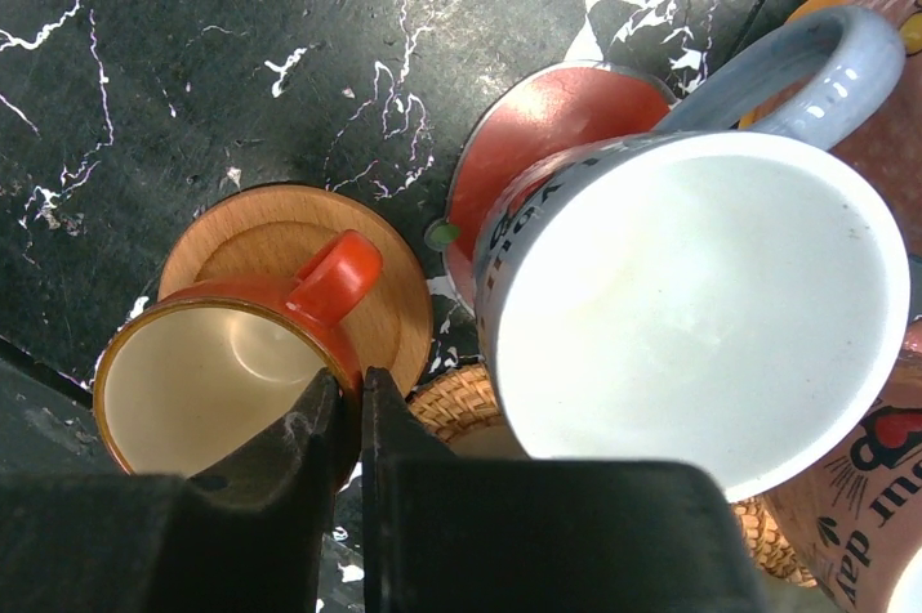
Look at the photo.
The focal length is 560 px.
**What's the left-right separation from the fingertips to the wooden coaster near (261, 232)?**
2.9 centimeters to the left.

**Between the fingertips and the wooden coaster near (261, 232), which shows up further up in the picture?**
The wooden coaster near (261, 232).

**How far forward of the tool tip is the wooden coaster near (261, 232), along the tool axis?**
4.9 centimeters.

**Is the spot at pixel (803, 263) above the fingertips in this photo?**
Yes.

